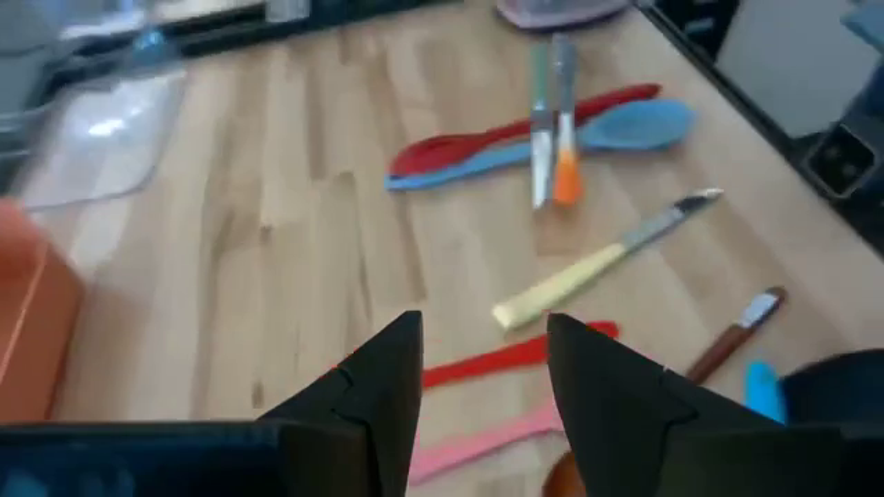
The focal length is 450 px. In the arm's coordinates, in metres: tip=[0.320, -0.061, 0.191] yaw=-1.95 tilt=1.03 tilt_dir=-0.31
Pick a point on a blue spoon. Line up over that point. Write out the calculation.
Blue spoon: pixel (642, 124)
Spot straight below the gripper: (499, 492)
Offset right in the picture ≈ 0.147 m
Offset up in the picture ≈ 0.284 m
Picture right, in the arm's axes = (cos(yaw), sin(yaw)) = (cos(-1.95), sin(-1.95)) = (-0.370, -0.929)
Picture up, in the arm's axes = (-sin(yaw), cos(yaw)) = (0.929, -0.370)
Move = offset right · picture right + offset up · picture up = 0.147 · (-0.370, -0.929) + 0.284 · (0.929, -0.370) = (0.209, -0.242) m
Target = tip + move = (0.320, -0.061) + (0.209, -0.242) = (0.529, -0.303) m
Length of the move = √(0.209² + (-0.242)²) = 0.320 m
Lined up already (within 0.02 m)? 0.320 ≥ 0.02, so no
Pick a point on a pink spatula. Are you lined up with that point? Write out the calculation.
Pink spatula: pixel (434, 460)
Spot straight below the gripper: (499, 492)
Offset right in the picture ≈ -0.037 m
Offset up in the picture ≈ 0.018 m
Picture right, in the arm's axes = (cos(yaw), sin(yaw)) = (cos(-1.95), sin(-1.95)) = (-0.370, -0.929)
Picture up, in the arm's axes = (-sin(yaw), cos(yaw)) = (0.929, -0.370)
Move = offset right · picture right + offset up · picture up = -0.037 · (-0.370, -0.929) + 0.018 · (0.929, -0.370) = (0.030, 0.028) m
Target = tip + move = (0.320, -0.061) + (0.030, 0.028) = (0.350, -0.033) m
Length of the move = √(0.030² + 0.028²) = 0.041 m
Lined up (within 0.02 m)? 0.041 ≥ 0.02, so no
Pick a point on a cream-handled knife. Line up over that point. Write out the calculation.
Cream-handled knife: pixel (517, 311)
Spot straight below the gripper: (499, 492)
Offset right in the picture ≈ 0.019 m
Offset up in the picture ≈ 0.108 m
Picture right, in the arm's axes = (cos(yaw), sin(yaw)) = (cos(-1.95), sin(-1.95)) = (-0.370, -0.929)
Picture up, in the arm's axes = (-sin(yaw), cos(yaw)) = (0.929, -0.370)
Move = offset right · picture right + offset up · picture up = 0.019 · (-0.370, -0.929) + 0.108 · (0.929, -0.370) = (0.093, -0.058) m
Target = tip + move = (0.320, -0.061) + (0.093, -0.058) = (0.413, -0.119) m
Length of the move = √(0.093² + (-0.058)²) = 0.110 m
Lined up already (within 0.02 m)? 0.110 ≥ 0.02, so no
